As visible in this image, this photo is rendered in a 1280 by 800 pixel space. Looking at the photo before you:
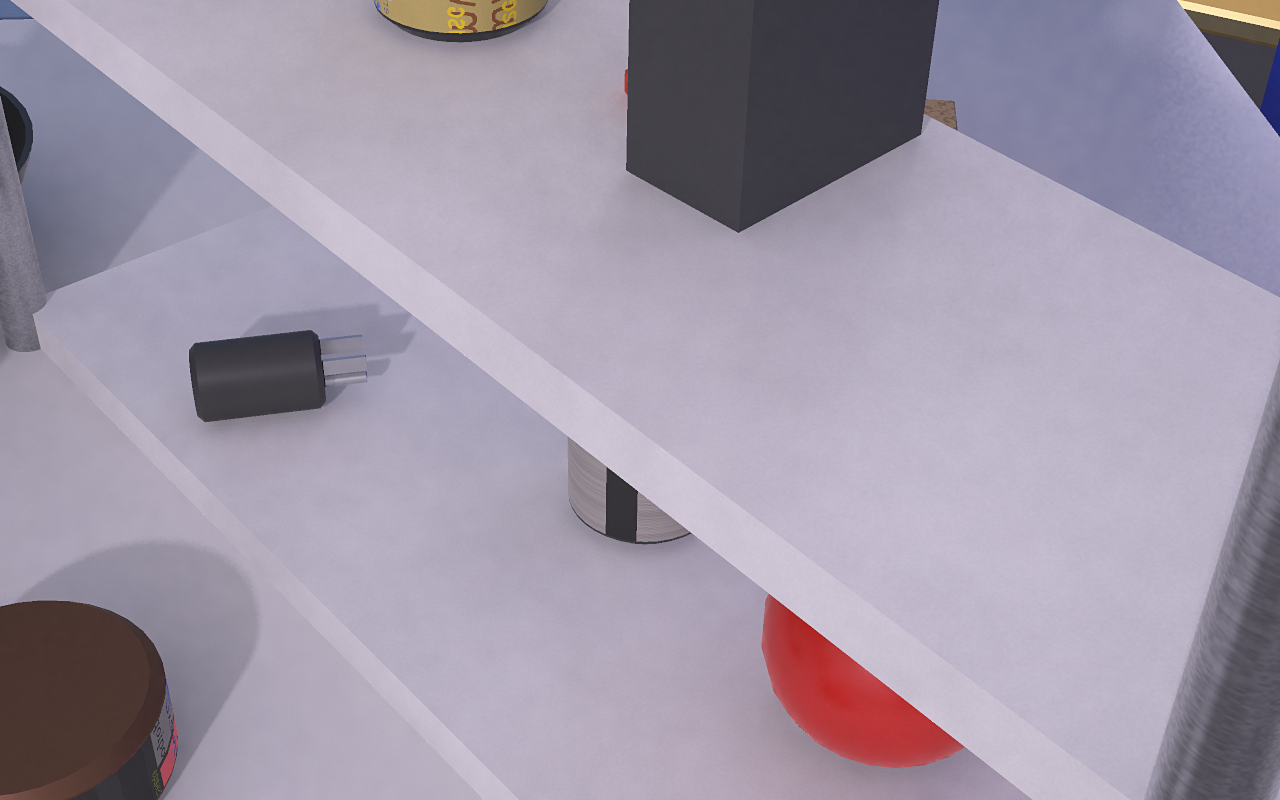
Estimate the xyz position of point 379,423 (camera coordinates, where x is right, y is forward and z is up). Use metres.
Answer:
(-0.096, 0.651, -0.009)

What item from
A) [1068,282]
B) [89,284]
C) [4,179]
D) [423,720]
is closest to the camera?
[1068,282]

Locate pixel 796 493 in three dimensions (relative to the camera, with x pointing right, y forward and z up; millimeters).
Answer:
(33, 368, -19)

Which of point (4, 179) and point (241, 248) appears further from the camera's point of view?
point (241, 248)

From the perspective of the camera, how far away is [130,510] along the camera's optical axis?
637mm

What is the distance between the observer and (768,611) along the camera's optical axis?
0.516 meters

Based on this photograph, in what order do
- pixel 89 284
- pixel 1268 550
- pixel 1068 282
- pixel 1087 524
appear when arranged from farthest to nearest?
pixel 89 284 → pixel 1068 282 → pixel 1087 524 → pixel 1268 550

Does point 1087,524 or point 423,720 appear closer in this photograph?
point 1087,524

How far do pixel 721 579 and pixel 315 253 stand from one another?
251mm

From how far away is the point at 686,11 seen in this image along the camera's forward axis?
1.386ft

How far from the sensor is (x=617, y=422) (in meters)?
0.388

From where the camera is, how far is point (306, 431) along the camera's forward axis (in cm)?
64.7

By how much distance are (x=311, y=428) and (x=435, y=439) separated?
0.151 ft

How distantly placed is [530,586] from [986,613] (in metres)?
0.266

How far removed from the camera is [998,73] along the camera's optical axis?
0.912m

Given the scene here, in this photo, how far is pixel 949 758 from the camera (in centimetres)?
53.2

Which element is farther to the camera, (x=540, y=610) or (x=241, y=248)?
(x=241, y=248)

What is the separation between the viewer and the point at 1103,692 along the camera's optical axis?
0.326m

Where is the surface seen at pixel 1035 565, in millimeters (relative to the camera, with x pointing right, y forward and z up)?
(79, 352, -33)

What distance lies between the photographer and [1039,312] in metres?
0.421

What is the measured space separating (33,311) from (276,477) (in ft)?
0.483

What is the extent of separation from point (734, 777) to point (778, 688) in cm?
3.3

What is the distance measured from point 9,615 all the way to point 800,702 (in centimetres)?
24.5
